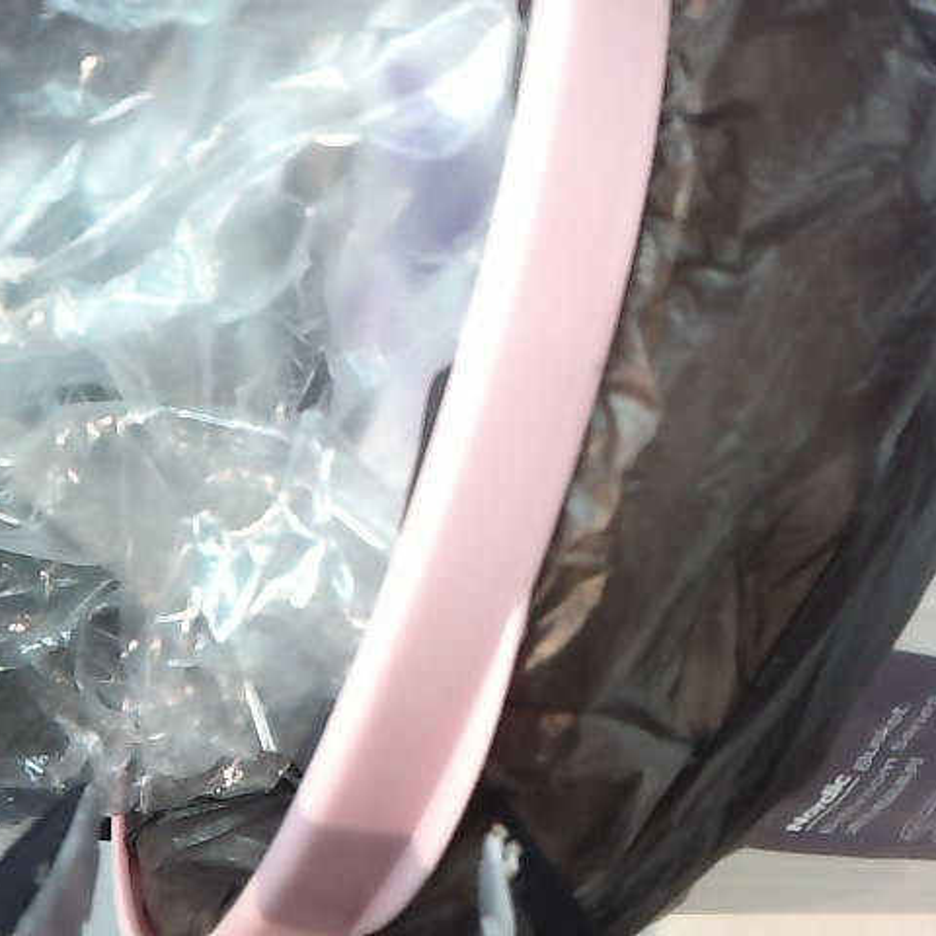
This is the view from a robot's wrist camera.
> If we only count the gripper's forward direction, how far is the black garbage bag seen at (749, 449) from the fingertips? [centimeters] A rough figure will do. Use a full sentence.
To be level with the black garbage bag seen at (749, 449), the gripper must still advance 2cm.
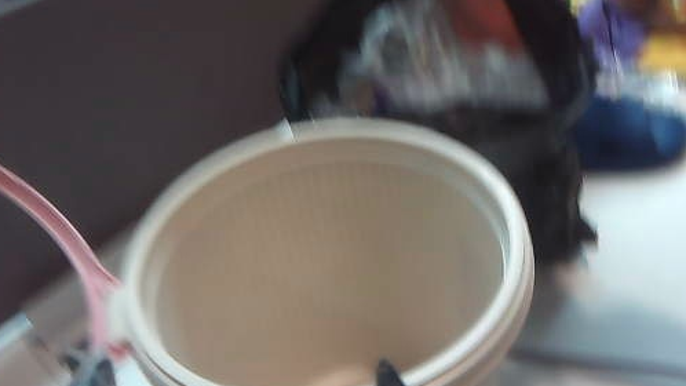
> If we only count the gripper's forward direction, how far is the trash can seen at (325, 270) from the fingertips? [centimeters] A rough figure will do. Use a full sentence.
To be level with the trash can seen at (325, 270), the gripper must still advance 35cm.
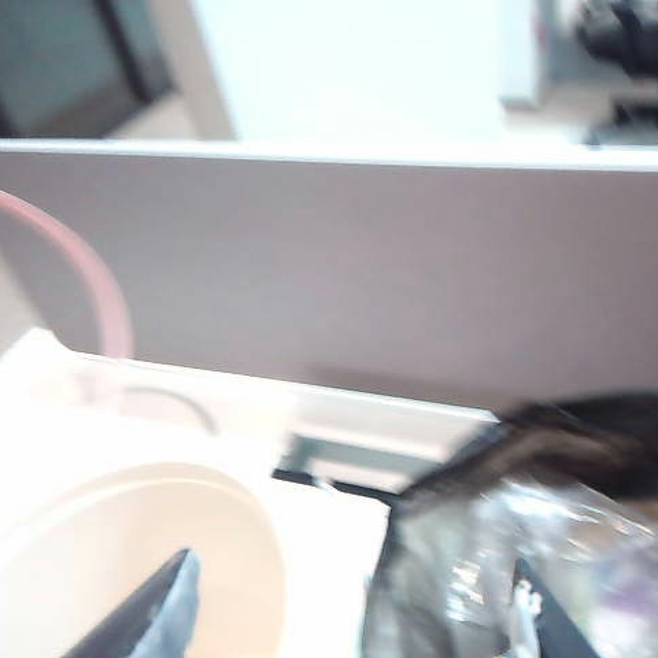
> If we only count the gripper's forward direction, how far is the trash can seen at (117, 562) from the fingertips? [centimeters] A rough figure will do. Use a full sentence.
To be level with the trash can seen at (117, 562), the gripper must still advance 23cm.
